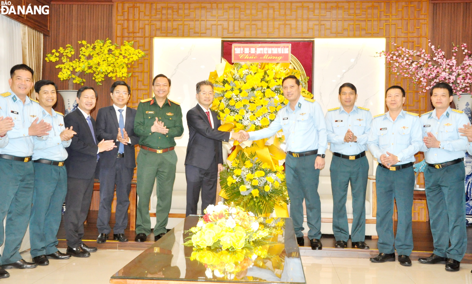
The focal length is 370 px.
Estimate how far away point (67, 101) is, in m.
5.469
